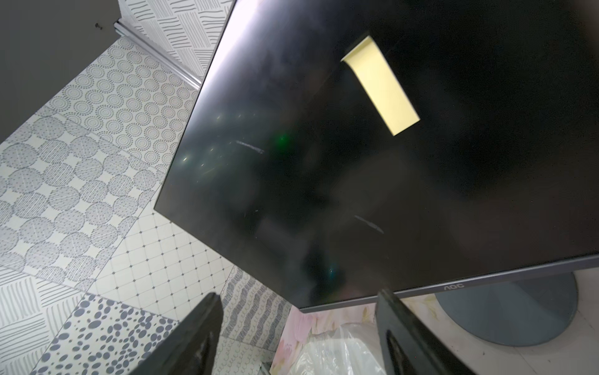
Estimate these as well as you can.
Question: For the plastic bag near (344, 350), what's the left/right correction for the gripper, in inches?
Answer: right 2.2

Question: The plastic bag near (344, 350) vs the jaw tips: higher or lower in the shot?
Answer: lower

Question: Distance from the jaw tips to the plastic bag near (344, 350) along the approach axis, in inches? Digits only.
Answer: 3.1

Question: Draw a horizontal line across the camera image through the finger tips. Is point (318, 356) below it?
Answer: yes

